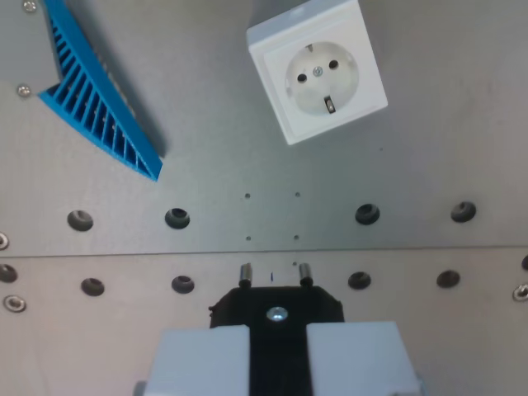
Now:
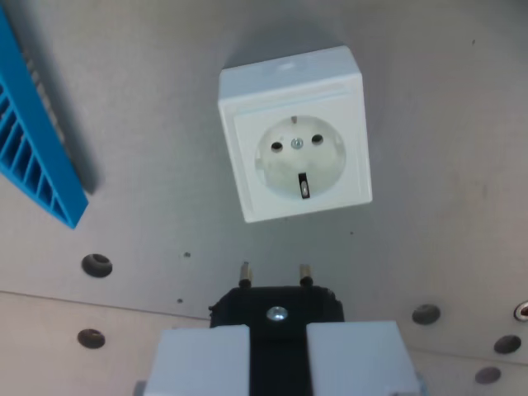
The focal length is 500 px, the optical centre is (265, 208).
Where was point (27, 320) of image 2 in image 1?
[129, 277]
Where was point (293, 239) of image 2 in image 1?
[332, 165]
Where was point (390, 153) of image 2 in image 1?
[400, 71]
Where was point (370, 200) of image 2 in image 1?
[386, 104]
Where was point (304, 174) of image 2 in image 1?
[328, 97]
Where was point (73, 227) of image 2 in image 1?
[156, 180]
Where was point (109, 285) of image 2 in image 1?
[189, 234]
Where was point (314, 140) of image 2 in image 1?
[331, 66]
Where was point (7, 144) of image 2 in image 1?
[95, 122]
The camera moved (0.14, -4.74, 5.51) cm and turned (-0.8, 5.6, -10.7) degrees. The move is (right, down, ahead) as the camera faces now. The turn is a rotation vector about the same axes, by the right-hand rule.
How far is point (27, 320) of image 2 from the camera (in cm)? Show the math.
Match in image 1: (129, 277)
Lens distortion: small
Without the rotation = (129, 277) rotated by (0.8, -5.6, 10.7) degrees = (65, 240)
Parallax in y = 240 − 320 = -80 px
Pixels from centre = 240 − 208 = 32 px
Depth = (focal length × move down − pixels from centre × move ahead) / parallax = (500 × (-4.74) − 32 × 5.51) / (-80) = (-2370 − 176.32) / (-80) = -2546.32 / (-80) = 31.8 cm
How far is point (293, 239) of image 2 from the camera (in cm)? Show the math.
Match in image 1: (332, 165)
Lens distortion: small
Without the rotation = (332, 165) rotated by (0.8, -5.6, 10.7) degrees = (290, 167)
Parallax in y = 167 − 239 = -72 px
Pixels from centre = 167 − 208 = -41 px
Depth = (focal length × move down − pixels from centre × move ahead) / parallax = (500 × (-4.74) − (-41) × 5.51) / (-72) = (-2370 − (-225.91)) / (-72) = -2144.09 / (-72) = 29.8 cm
